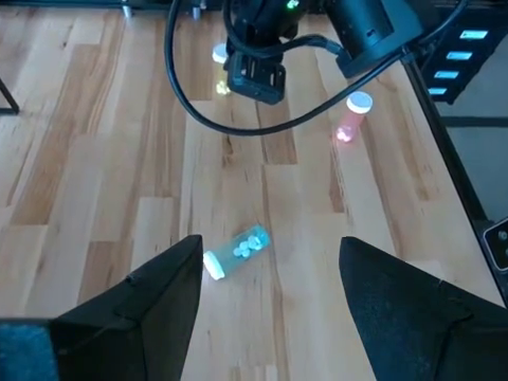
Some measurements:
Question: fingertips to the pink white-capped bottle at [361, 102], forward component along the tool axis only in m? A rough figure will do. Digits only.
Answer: 0.29

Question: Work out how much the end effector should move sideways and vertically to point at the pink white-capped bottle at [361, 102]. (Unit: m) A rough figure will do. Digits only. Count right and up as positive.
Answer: [0.11, 0.02]

